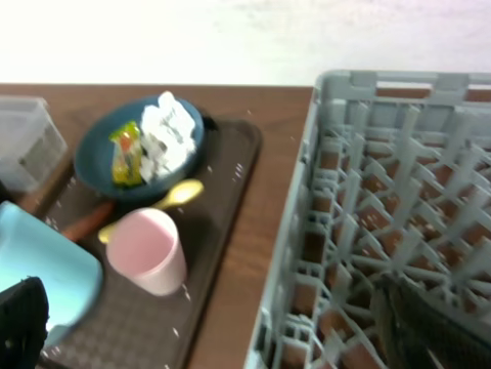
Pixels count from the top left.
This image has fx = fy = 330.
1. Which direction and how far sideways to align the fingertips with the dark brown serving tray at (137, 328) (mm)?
Left by 76 millimeters.
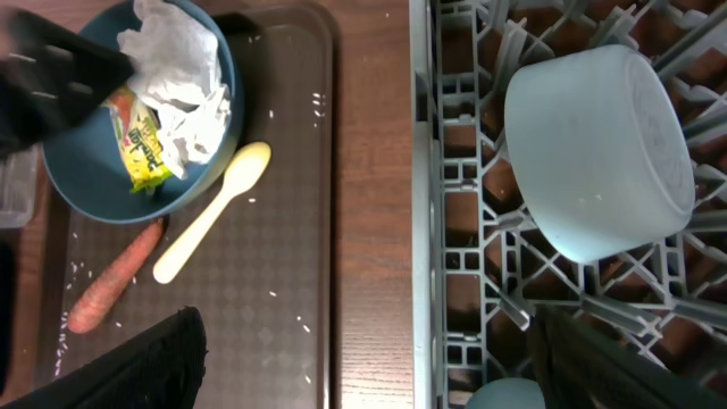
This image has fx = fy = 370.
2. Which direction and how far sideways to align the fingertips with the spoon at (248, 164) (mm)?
Left by 100 millimeters.
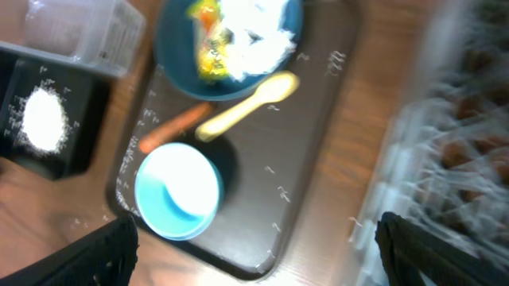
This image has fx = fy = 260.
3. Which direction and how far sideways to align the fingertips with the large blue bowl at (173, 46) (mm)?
Left by 117 millimeters.
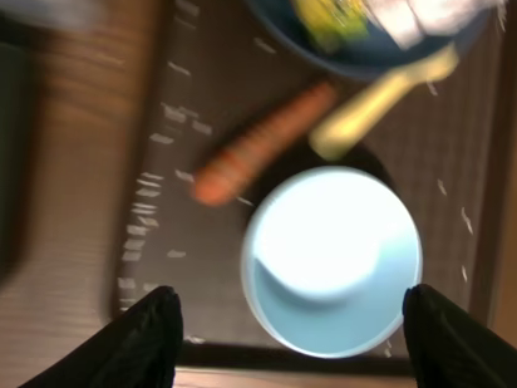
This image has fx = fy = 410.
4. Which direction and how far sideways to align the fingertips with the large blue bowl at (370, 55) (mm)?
Right by 61 millimeters.
